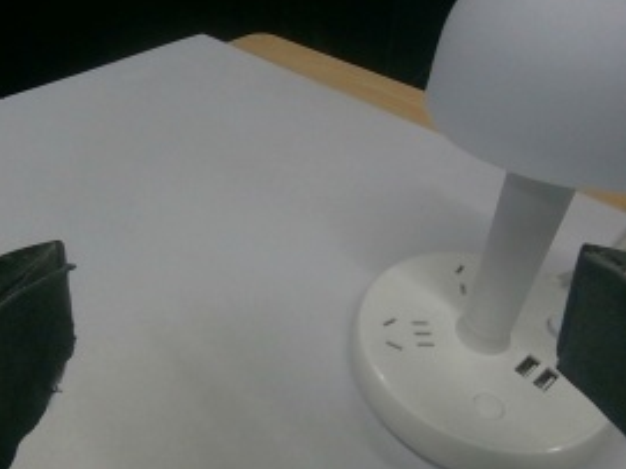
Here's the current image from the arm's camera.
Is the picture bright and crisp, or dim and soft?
It is fairly dim and a little soft, with a dark background.
In this photo, does the round button seen at x=486, y=405 lie less than 42 centimetres from the point the shot was taken from? Return JSON.
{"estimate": true}
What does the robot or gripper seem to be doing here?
It may be reaching toward the white lamp, perhaps to press something on its base, but the exact task isn't clear.
Compared to the spot at pixel x=608, y=158, how much farther from the lens is the spot at pixel x=130, y=185 (cm)? Return JSON.
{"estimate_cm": 23.5}
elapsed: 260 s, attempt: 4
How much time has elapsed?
260 s
Verify: the spot at pixel x=192, y=38 has smaller depth from the camera than the spot at pixel x=594, y=114. Return JSON.
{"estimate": false}
distance from the spot at pixel x=130, y=185 to the round button seen at x=486, y=405 (cm)? Return JSON.
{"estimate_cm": 28.2}
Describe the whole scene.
A white lamp with a rounded shade stands on a white surface, and its round base has power outlets and two USB ports. A light wooden edge shows behind the white surface, and the background is nearly black. Two dark gripper fingers come in from the left and right sides.
